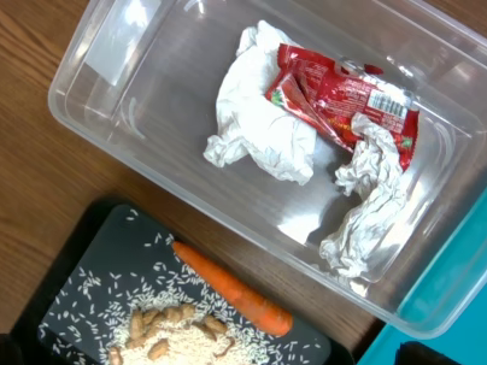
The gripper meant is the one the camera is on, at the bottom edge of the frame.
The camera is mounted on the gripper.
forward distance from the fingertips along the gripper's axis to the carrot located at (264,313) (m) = 0.201
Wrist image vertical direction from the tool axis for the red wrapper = up
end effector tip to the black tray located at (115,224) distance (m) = 0.292
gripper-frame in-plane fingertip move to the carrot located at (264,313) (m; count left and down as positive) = (-0.049, 0.154)
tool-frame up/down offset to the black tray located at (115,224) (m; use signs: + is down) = 0.097
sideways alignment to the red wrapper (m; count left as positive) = -0.093
